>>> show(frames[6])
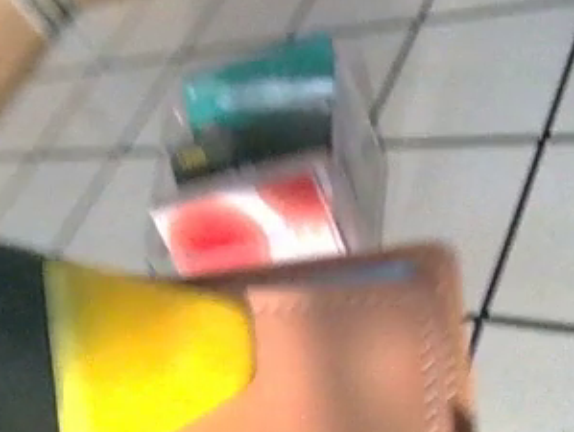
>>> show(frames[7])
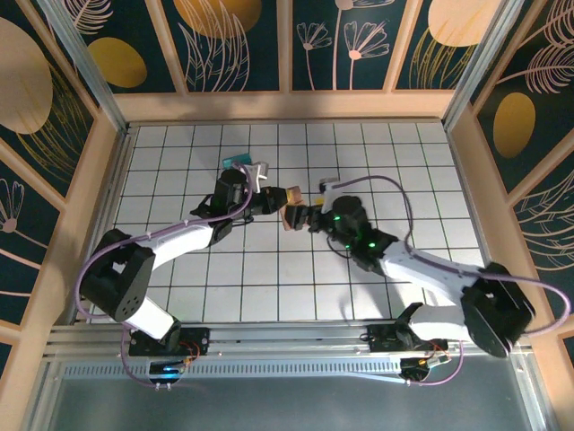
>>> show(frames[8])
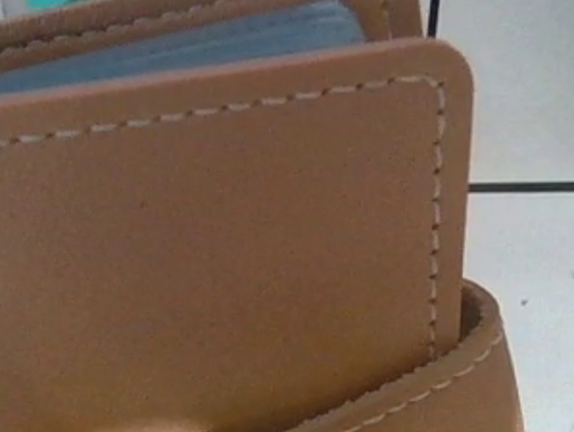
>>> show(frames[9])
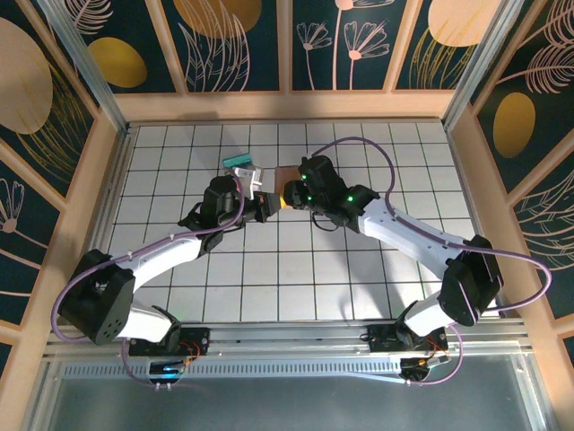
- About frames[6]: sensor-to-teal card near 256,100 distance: 38.3 centimeters
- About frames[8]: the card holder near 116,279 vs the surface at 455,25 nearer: the card holder near 116,279
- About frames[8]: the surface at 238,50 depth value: 7.6 centimeters
